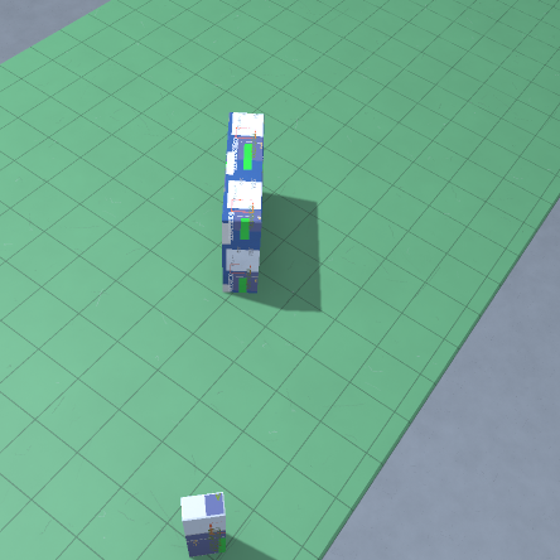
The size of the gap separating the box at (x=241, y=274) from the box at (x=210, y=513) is 198 millimeters.
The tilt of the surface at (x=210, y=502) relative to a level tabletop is 0 deg.
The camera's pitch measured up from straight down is 36 deg.
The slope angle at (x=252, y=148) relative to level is 0 deg.
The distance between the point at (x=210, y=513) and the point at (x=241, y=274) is 220 millimeters.
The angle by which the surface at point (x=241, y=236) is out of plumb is 0 deg.
